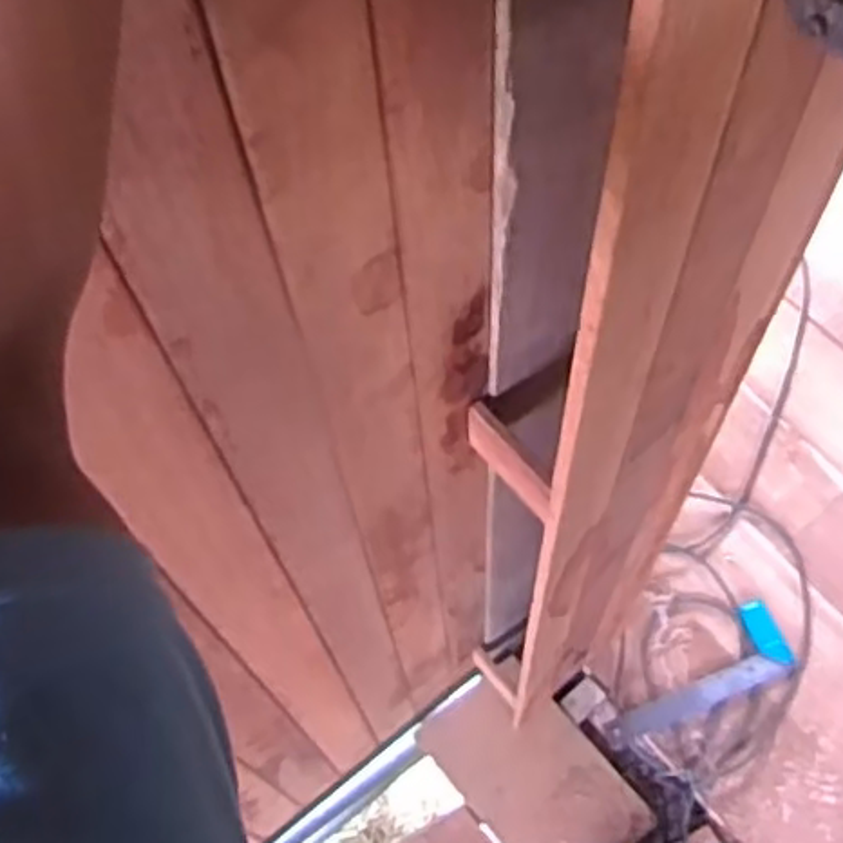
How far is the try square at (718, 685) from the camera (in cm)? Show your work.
Edges: (621, 736), (765, 604)
Actual size ~ 28.5 cm
Apparent size = sqrt((765 - 621)**2 + (736 - 604)**2) = 195 px
Focal length ~ 1060 px
Depth = focal length * actual size / apparent size = 1060 * 28.5 / 195 = 154.9 cm
